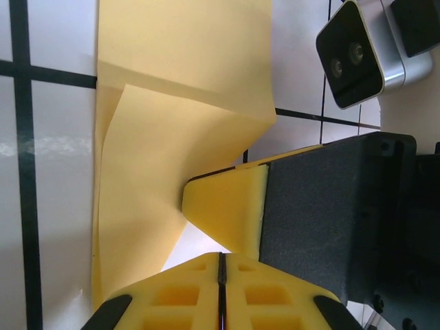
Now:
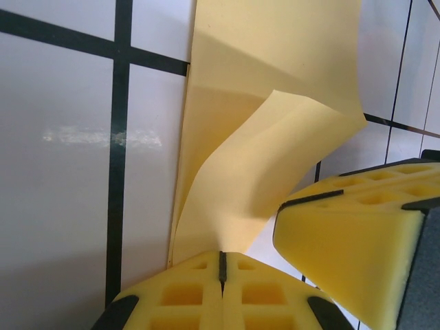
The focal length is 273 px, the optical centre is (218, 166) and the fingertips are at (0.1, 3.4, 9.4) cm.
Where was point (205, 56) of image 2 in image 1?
[110, 71]
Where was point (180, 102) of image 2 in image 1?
[90, 111]
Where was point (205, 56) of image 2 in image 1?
[111, 71]
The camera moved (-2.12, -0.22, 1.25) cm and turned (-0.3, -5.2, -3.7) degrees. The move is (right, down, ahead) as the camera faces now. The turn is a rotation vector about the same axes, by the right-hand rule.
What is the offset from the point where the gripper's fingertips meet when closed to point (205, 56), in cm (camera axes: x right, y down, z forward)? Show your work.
Same point in image 1: (110, 71)
Lens distortion: small
Corrected for the turn = (110, 71) rotated by (0.3, 5.2, 3.7) degrees = (144, 66)
Disparity in x = 144 − 205 = -61 px
Pixels from centre = 144 − 218 = -74 px
Depth = (focal length × move right − pixels from centre × move ahead) / disparity = (273 × (-2.12) − (-74) × 1.25) / (-61) = (-578.76 − (-92.5)) / (-61) = -486.26 / (-61) = 8.0 cm
Right of the camera = (x − centre x) × depth / focal length = (205 − 218) × 8.0 / 273 = -0.4 cm
Down from the camera = (y − centre y) × depth / focal length = (56 − 166) × 8.0 / 273 = -3.2 cm
From the fingertips = (right, down, depth) − fingertips = (-0.4, -3.2, 8.0) − (0.1, 3.4, 9.4) = (-0.5, -6.6, -1.4) cm
Is that point where the fingertips would close? no
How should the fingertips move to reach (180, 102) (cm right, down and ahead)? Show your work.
Same point in image 1: (90, 111)
Lens distortion: small
Corrected for the turn = (90, 111) rotated by (0.3, 5.2, 3.7) degrees = (123, 104)
Disparity in x = 123 − 180 = -57 px
Pixels from centre = 123 − 218 = -95 px
Depth = (focal length × move right − pixels from centre × move ahead) / disparity = (273 × (-2.12) − (-95) × 1.25) / (-57) = (-578.76 − (-118.75)) / (-57) = -460.01 / (-57) = 8.1 cm
Right of the camera = (x − centre x) × depth / focal length = (180 − 218) × 8.1 / 273 = -1.1 cm
Down from the camera = (y − centre y) × depth / focal length = (102 − 166) × 8.1 / 273 = -1.9 cm
From the fingertips = (right, down, depth) − fingertips = (-1.1, -1.9, 8.1) − (0.1, 3.4, 9.4) = (-1.2, -5.3, -1.3) cm
Is that point where the fingertips would close? no
